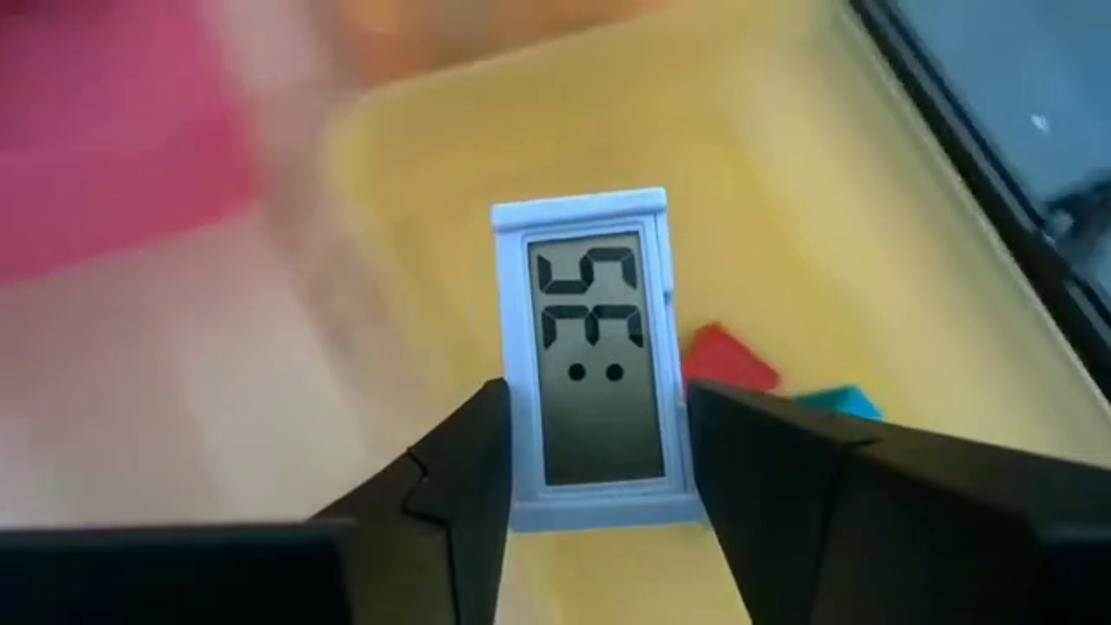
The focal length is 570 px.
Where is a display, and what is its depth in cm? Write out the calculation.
Location: (599, 415)
Endpoints: (581, 239), (605, 479)
Size in the image = sqrt((605 - 581)**2 + (479 - 239)**2) = 241 px
Physical size ~ 4.6 cm
Distance = focal length * physical size / size in the image = 570 * 4.6 / 241 = 10.9 cm
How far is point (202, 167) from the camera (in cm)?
20.2
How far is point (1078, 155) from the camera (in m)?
0.294
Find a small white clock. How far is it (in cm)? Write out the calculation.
Location: (603, 476)
Endpoints: (585, 197), (607, 525)
Size in the image = sqrt((607 - 585)**2 + (525 - 197)**2) = 329 px
Physical size ~ 6.1 cm
Distance = focal length * physical size / size in the image = 570 * 6.1 / 329 = 10.6 cm
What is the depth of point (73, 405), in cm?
17.5
